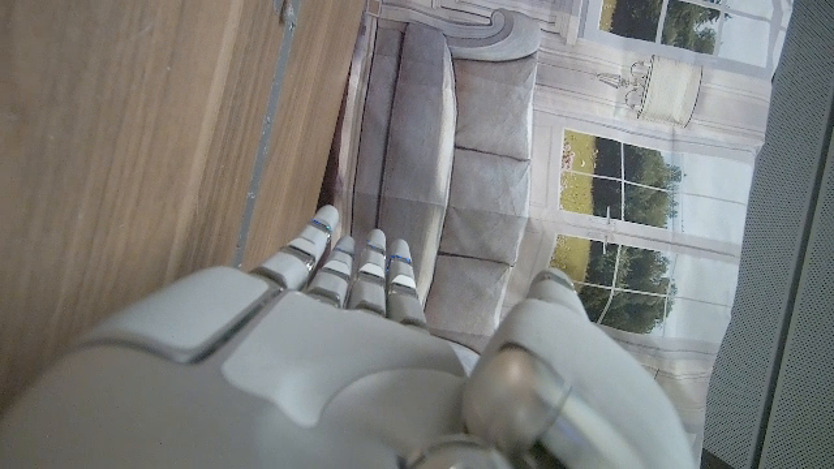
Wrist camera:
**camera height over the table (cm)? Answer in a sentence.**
The camera is at 12.1 centimetres.

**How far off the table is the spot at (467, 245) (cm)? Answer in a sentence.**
It's 28.6 centimetres up.

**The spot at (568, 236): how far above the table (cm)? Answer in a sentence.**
Its height is 46.1 centimetres.

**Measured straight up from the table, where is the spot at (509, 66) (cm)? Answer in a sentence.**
It's 28.8 centimetres up.

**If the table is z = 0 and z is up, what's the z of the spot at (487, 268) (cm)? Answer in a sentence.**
Its height is 33.8 centimetres.

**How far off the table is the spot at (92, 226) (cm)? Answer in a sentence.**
It's 0.0 centimetres up.

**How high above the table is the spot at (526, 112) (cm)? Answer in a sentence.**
Its height is 33.8 centimetres.

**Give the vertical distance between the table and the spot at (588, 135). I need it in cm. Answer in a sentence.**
Its height is 47.2 centimetres.

